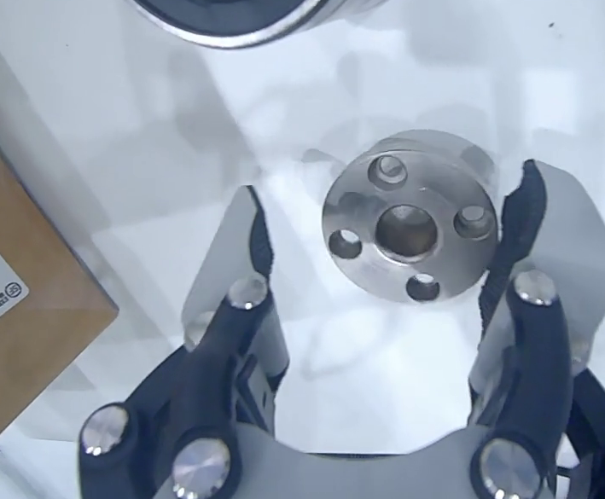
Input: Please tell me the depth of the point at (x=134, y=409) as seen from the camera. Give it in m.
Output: 0.082 m.
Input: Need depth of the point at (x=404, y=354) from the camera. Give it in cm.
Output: 19.3 cm.
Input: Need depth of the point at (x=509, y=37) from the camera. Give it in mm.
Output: 101 mm.
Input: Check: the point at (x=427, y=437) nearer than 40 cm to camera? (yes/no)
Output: Yes.
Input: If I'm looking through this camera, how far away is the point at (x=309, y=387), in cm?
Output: 23.7 cm.
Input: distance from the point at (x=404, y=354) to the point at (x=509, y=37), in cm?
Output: 14.3 cm.
